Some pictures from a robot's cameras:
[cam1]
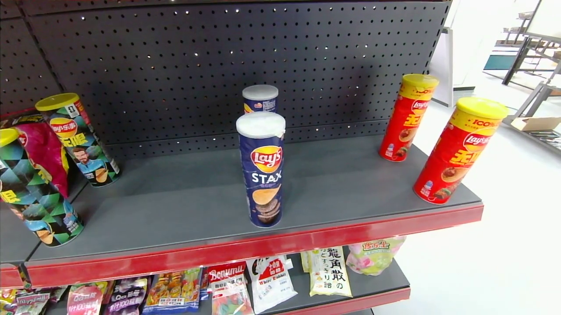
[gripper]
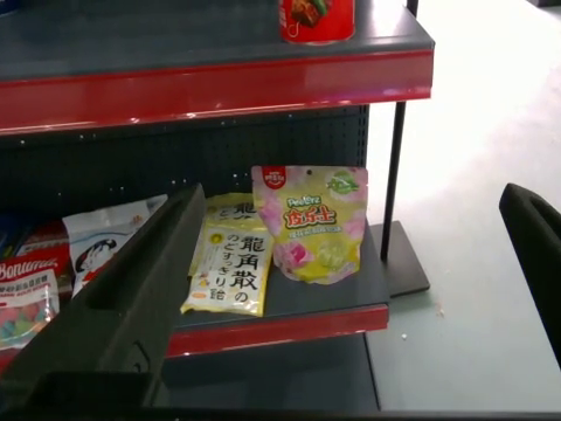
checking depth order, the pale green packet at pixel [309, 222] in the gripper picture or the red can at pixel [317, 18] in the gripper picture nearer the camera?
red can

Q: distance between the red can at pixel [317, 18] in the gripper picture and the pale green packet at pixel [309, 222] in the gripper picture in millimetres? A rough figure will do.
334

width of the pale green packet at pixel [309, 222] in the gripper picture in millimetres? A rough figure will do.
154

